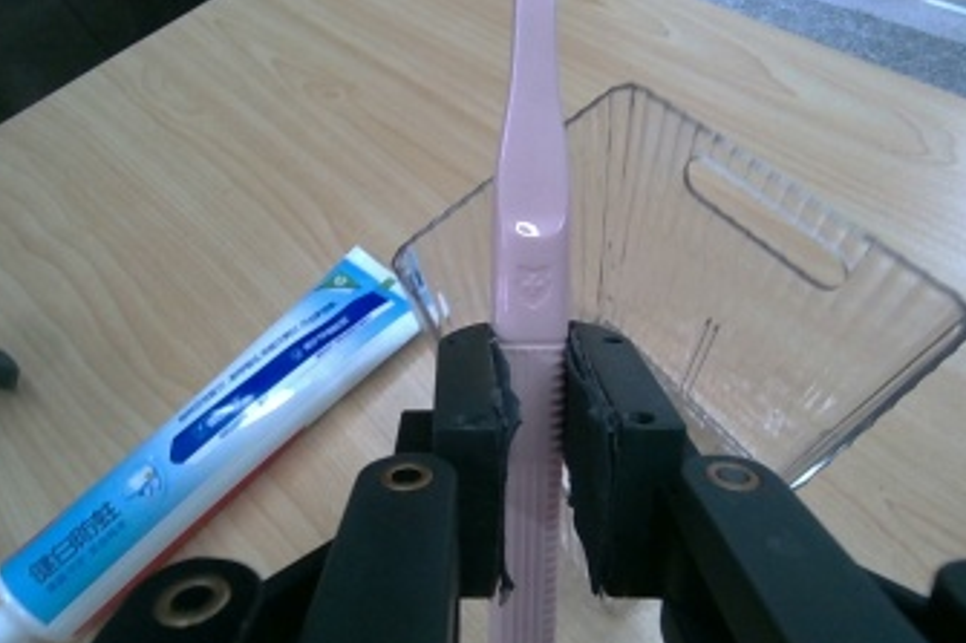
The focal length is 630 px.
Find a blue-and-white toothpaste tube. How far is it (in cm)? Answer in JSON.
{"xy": [64, 578], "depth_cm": 21.2}
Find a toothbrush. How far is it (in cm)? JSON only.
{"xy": [532, 160], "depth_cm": 9.3}
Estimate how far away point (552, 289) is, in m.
0.10
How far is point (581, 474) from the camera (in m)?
0.09
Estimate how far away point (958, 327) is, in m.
0.13
